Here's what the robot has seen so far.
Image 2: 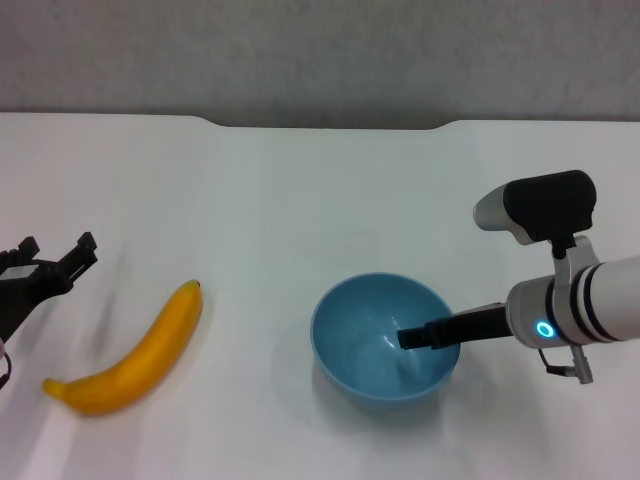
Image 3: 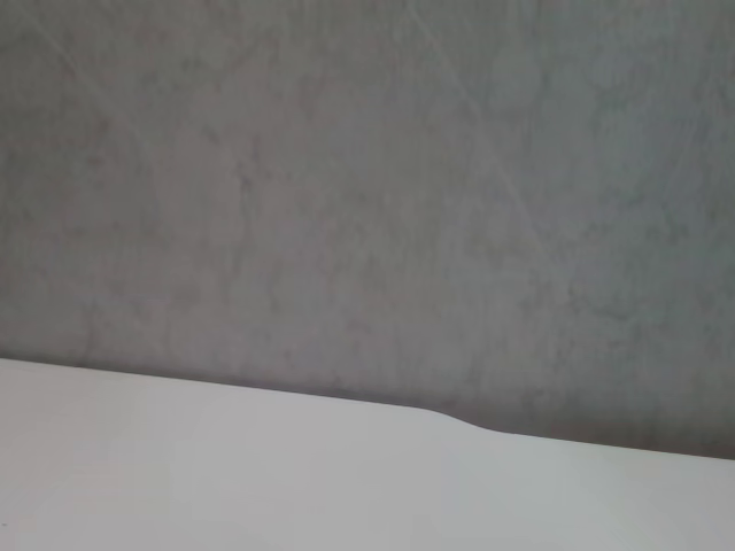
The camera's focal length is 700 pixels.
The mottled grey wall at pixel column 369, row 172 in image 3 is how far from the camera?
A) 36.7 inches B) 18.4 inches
B
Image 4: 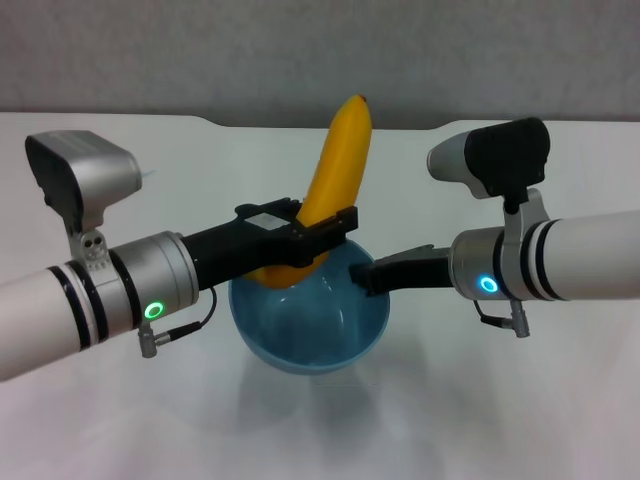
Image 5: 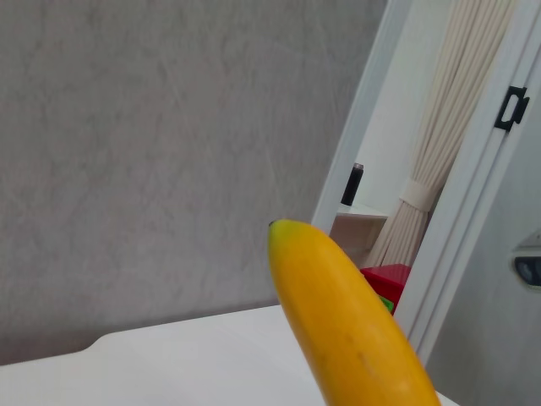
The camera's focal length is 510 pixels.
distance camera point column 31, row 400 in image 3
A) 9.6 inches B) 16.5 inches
B
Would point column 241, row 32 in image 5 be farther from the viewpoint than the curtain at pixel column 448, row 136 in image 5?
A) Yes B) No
B
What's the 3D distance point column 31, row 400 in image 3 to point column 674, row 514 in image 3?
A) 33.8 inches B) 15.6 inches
B
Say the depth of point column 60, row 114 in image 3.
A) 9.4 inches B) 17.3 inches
B
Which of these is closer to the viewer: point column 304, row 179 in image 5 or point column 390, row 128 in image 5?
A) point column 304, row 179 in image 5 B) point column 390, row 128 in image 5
A
